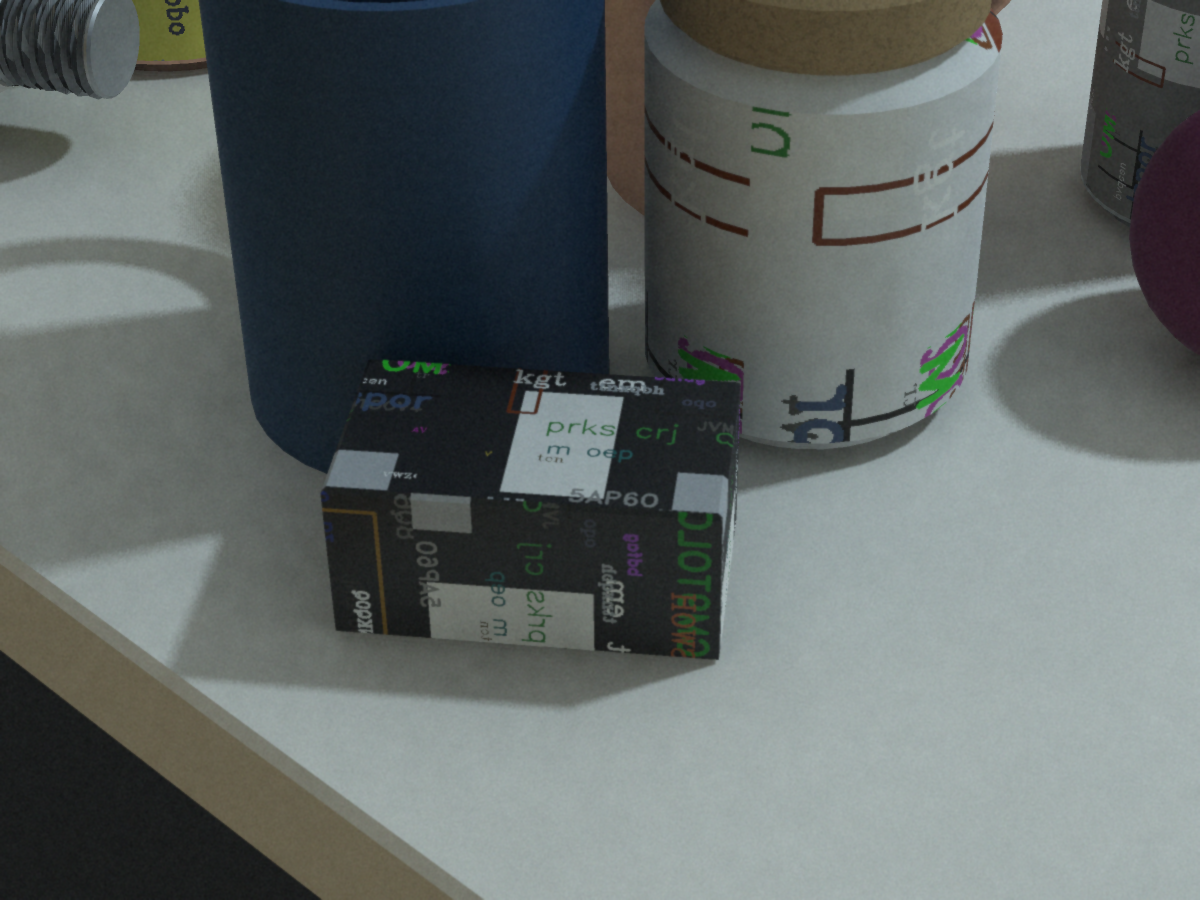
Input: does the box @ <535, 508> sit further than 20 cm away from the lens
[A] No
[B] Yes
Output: [B]
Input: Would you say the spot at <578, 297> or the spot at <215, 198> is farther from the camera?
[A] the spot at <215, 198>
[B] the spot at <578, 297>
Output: [A]
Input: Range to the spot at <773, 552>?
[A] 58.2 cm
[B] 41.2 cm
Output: [B]
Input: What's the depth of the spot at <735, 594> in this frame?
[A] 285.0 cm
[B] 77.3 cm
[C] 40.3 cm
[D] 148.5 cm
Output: [C]
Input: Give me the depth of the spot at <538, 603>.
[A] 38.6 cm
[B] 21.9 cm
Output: [A]
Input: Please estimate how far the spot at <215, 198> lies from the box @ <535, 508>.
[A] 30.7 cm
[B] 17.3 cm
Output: [B]
